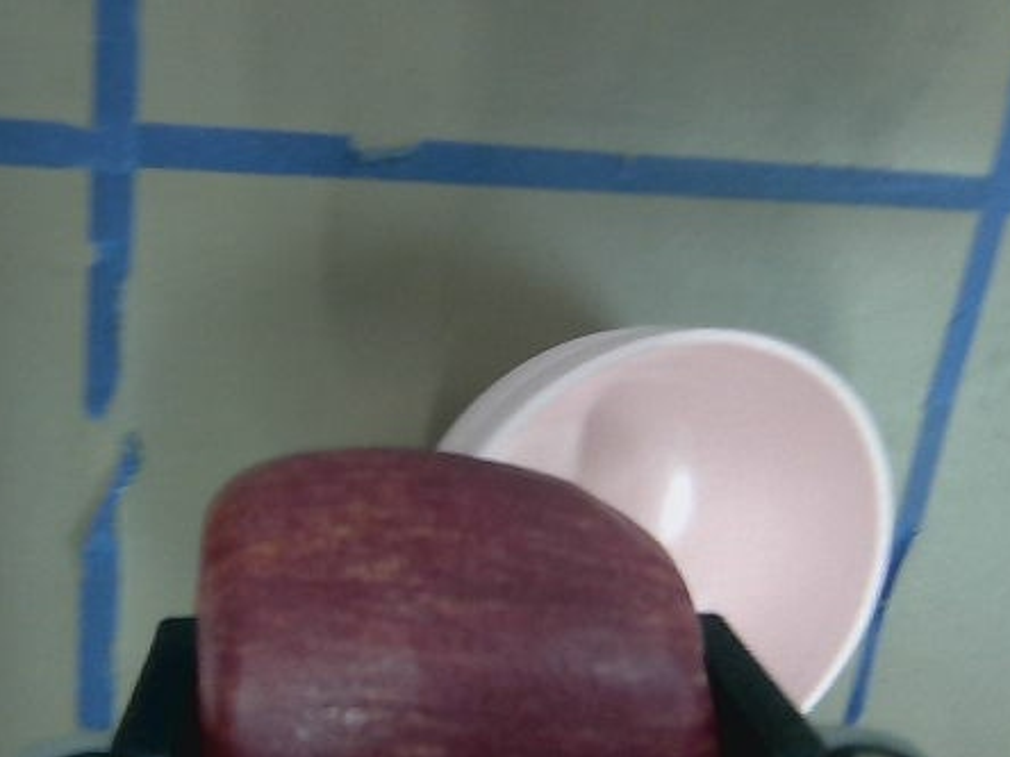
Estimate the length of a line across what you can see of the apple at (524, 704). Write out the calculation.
Real size ≈ 6.1 cm
Edges: (201, 704), (710, 704)
Apparent size = 710 - 201 = 509 px
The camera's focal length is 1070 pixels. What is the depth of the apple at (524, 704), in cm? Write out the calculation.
Distance from the camera = focal length · real size / apparent size = 1070 · 6.1 / 509 = 12.8 cm
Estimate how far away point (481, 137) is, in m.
0.26
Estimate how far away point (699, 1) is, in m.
0.26
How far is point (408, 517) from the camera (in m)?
0.14
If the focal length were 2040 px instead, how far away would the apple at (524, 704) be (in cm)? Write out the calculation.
Distance from the camera = focal length · real size / apparent size = 2040 · 6.1 / 509 = 24.4 cm
